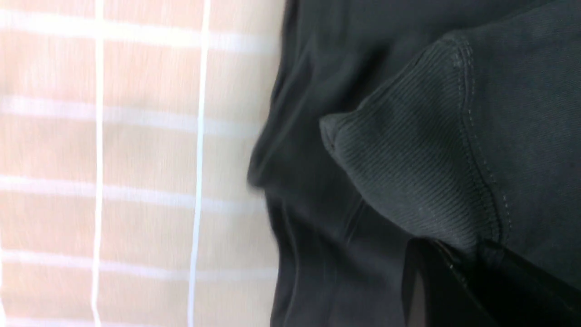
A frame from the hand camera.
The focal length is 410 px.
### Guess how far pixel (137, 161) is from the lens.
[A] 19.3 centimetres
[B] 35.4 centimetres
A

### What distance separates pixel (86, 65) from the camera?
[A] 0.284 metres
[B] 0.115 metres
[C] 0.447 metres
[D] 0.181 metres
D

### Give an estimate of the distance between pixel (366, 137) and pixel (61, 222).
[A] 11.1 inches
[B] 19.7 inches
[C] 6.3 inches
C

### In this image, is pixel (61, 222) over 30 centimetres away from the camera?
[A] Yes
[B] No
B

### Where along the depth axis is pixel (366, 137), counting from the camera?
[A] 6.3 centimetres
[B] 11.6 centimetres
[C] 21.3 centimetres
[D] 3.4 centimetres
B

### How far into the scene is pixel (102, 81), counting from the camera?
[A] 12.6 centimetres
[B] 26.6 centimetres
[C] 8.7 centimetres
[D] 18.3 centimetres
D

